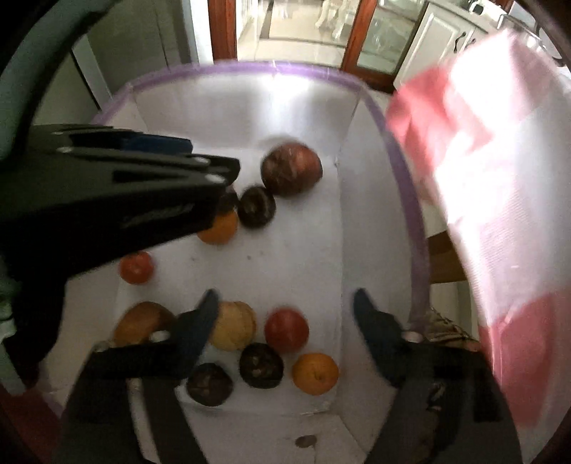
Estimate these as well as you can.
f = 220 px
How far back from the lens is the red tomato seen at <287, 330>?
7 inches

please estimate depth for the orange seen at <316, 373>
7 inches

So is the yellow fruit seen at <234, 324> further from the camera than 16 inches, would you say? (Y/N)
N

